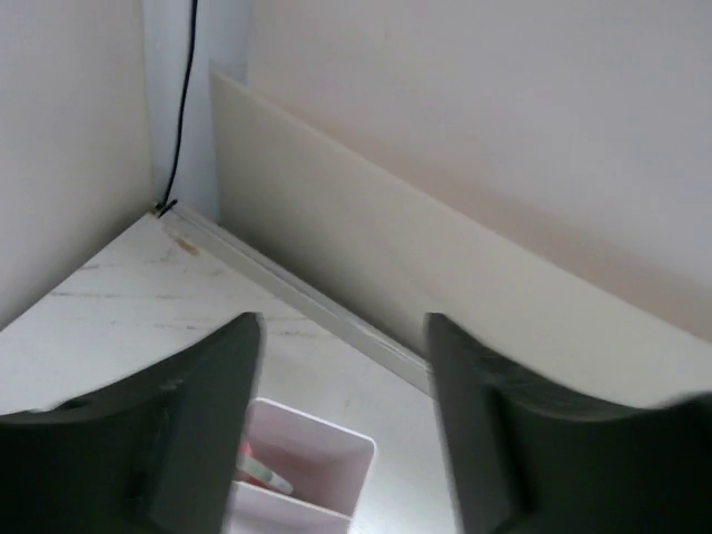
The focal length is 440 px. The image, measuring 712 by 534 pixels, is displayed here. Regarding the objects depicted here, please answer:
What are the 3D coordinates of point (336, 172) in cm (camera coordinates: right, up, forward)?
(-2.3, 10.1, 43.8)

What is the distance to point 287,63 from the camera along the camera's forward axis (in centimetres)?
39.8

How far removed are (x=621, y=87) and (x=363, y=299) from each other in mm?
348

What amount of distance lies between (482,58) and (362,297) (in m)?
0.309

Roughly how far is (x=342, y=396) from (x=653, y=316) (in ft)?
0.974

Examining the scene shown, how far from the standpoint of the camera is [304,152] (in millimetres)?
447

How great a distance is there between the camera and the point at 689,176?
11.60 inches

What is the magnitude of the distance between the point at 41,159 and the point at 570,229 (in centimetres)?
41.9

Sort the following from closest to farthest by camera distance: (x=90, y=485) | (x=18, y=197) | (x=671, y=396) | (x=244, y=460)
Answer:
1. (x=90, y=485)
2. (x=244, y=460)
3. (x=18, y=197)
4. (x=671, y=396)

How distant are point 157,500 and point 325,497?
29.5 centimetres

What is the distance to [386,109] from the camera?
375 millimetres

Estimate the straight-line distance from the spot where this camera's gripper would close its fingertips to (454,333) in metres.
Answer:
0.046

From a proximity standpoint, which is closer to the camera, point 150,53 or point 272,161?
point 150,53

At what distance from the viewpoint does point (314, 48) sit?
373 millimetres

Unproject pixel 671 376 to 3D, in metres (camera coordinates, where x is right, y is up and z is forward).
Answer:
(0.286, -0.094, 0.394)

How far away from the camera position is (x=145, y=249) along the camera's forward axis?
0.452m

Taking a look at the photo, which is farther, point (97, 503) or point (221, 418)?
point (221, 418)

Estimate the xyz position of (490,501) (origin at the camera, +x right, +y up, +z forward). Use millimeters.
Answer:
(25, -44, 83)

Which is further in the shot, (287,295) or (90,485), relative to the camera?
(287,295)

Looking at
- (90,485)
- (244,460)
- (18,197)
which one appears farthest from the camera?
(18,197)

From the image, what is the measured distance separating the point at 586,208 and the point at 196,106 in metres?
0.414

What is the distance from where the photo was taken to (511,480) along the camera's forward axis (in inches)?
2.78

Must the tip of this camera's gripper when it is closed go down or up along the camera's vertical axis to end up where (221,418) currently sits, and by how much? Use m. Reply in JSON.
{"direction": "down", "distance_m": 0.021}

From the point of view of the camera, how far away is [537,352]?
17.84 inches

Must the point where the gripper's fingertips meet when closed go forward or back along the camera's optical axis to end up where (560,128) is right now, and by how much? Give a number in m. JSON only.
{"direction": "forward", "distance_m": 0.165}

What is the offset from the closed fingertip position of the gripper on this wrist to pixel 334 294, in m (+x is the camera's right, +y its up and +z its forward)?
(-0.027, -0.011, 0.423)

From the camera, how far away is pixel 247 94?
44.0 centimetres
